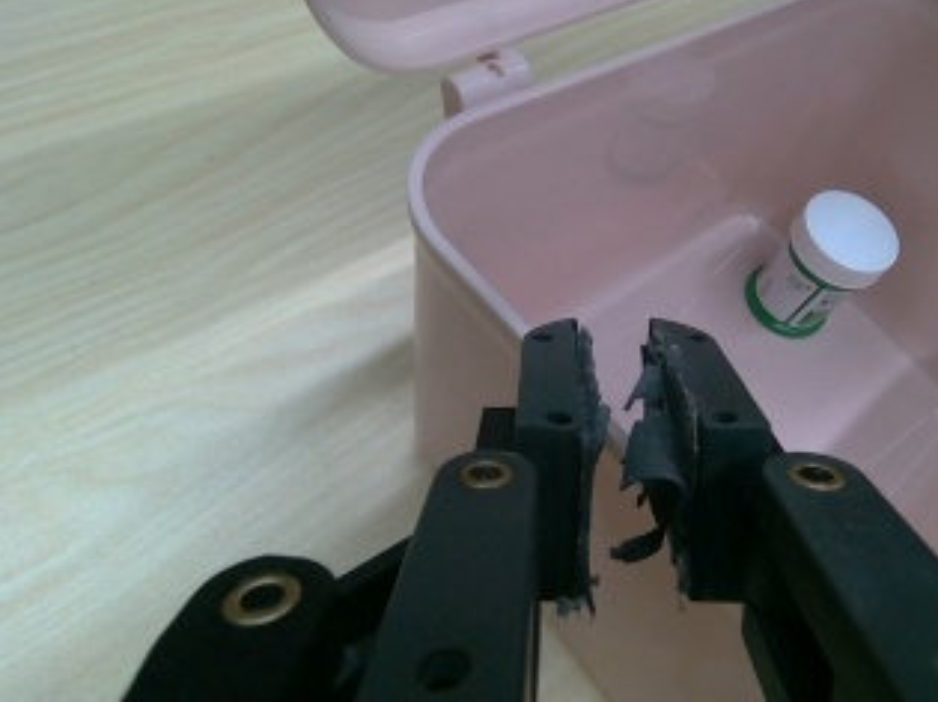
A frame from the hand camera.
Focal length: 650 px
Query: Is the white-topped bottle at x=838, y=254 thinner than 1.3 centimeters in width? Write 1 for yes and 0 for no.
Result: 0
Query: camera fixed. does the white-topped bottle at x=838, y=254 move left or right to get centred horizontally?
Result: left
